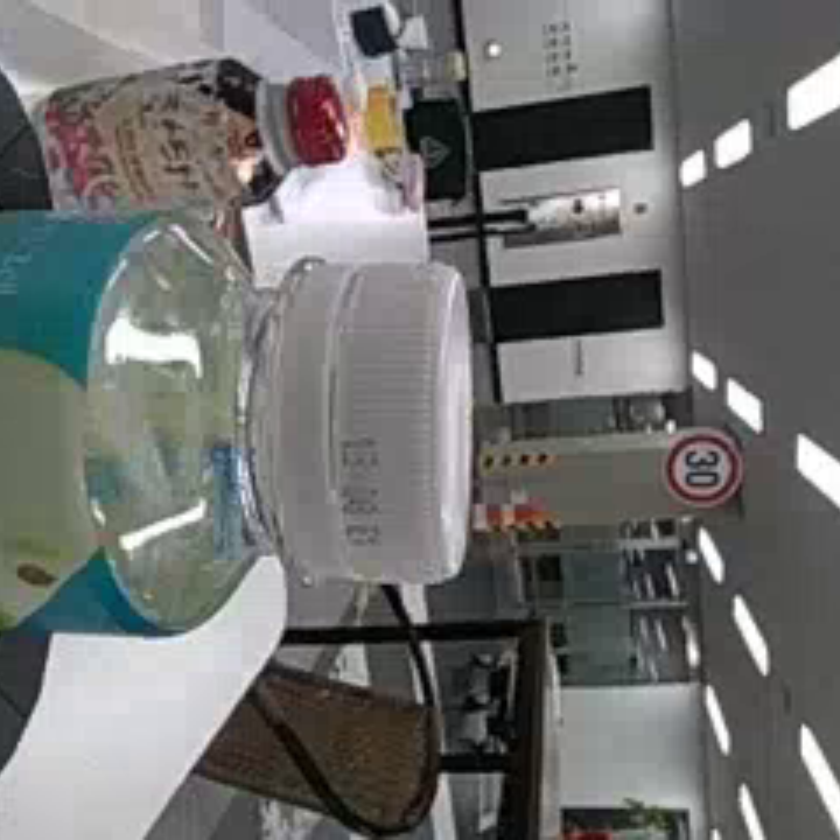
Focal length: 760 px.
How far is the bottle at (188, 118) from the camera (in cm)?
31.3
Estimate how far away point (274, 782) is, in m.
1.113
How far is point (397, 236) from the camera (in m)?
1.640
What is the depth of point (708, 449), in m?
4.600
